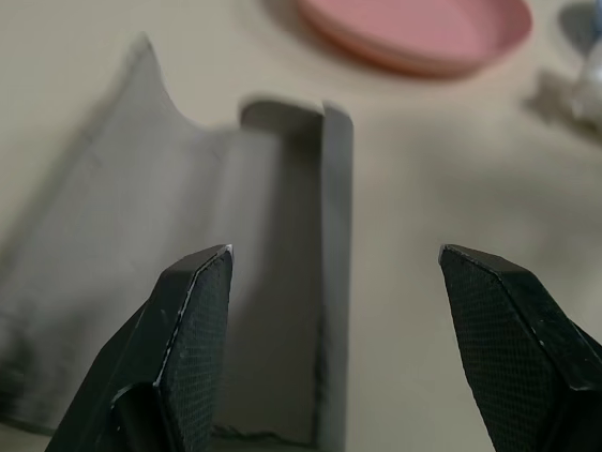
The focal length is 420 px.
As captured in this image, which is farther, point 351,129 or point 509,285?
point 351,129

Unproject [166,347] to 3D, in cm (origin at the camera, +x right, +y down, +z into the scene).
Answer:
(-2.0, 1.8, 6.3)

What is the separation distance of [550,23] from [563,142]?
0.175 metres

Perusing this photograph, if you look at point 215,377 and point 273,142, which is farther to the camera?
point 273,142

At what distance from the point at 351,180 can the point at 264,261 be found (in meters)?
0.066

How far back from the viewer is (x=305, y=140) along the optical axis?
0.734 feet

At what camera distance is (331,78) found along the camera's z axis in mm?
269

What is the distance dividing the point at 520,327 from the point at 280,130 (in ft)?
0.587

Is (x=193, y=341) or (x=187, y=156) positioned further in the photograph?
(x=187, y=156)

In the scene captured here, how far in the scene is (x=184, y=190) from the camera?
0.195 meters

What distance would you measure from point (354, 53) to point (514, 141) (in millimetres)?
120

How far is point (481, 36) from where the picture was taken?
330mm

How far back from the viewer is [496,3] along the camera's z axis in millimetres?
348

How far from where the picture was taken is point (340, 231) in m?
0.191

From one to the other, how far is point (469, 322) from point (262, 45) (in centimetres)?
24.7

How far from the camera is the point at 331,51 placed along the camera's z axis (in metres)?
0.290

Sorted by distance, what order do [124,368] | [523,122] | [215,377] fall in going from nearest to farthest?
[124,368] → [215,377] → [523,122]

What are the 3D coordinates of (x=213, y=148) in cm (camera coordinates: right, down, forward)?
(-4.4, -3.9, 21.3)

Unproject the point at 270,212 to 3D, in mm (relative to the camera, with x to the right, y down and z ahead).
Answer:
(-14, -6, 194)

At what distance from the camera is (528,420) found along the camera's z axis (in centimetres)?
6.6

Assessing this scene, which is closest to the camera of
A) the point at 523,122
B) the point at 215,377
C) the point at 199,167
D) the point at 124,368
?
the point at 124,368

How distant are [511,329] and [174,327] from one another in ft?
0.180

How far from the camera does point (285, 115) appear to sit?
234mm
